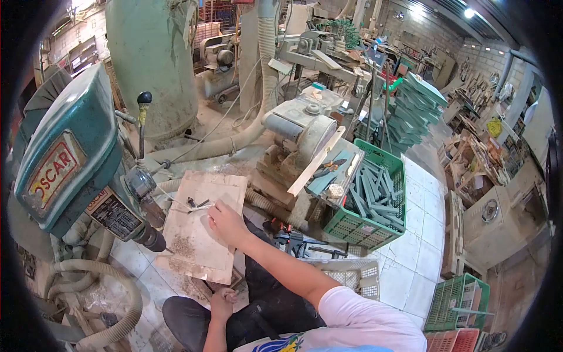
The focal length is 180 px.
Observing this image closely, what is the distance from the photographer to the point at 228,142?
1259 millimetres

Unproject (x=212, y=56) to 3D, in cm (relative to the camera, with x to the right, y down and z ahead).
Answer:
(-71.9, -123.3, 140.8)

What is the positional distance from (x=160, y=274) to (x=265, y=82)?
1.43 metres

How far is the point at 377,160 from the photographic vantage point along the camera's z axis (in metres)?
1.24

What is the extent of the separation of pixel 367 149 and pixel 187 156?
1334mm

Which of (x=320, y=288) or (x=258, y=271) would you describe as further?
(x=258, y=271)

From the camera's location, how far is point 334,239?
3.423 feet

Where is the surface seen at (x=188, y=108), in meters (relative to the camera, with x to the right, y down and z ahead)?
(-0.688, -0.507, 1.102)

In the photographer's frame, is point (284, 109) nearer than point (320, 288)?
No

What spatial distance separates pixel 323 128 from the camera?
590 mm

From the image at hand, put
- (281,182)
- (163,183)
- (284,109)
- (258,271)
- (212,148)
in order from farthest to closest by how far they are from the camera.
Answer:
(212,148) → (163,183) → (281,182) → (284,109) → (258,271)

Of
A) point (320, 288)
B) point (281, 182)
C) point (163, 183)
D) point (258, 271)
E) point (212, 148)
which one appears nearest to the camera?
point (320, 288)

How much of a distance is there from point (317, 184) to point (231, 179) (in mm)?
294

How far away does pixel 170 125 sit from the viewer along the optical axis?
3.479 ft

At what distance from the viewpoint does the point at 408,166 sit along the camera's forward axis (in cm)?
150.8

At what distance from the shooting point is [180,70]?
85.7 centimetres

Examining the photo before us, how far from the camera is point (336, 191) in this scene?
0.57 meters

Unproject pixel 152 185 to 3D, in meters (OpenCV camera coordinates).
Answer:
(-0.232, 0.012, 0.259)

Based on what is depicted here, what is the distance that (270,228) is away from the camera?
1006 millimetres

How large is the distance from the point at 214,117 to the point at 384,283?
2.00 m

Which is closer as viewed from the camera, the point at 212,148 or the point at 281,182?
the point at 281,182

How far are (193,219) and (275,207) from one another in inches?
24.43

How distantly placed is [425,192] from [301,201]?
1293mm
